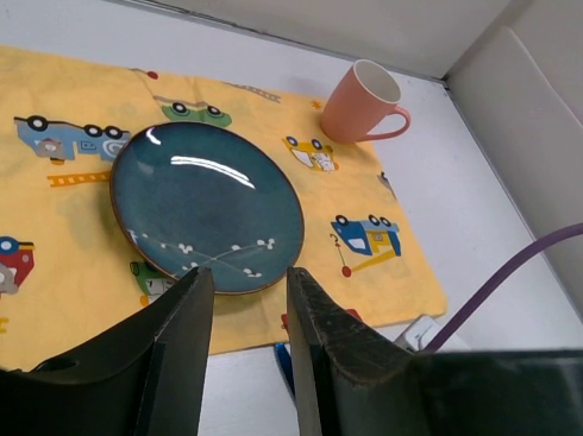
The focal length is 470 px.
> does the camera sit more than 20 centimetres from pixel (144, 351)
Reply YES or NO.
NO
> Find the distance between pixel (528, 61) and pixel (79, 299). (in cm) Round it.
90 centimetres
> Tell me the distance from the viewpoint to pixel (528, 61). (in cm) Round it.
91 centimetres
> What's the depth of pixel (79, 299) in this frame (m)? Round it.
0.38 metres
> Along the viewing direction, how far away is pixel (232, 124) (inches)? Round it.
23 inches
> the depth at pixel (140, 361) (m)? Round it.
0.07 metres
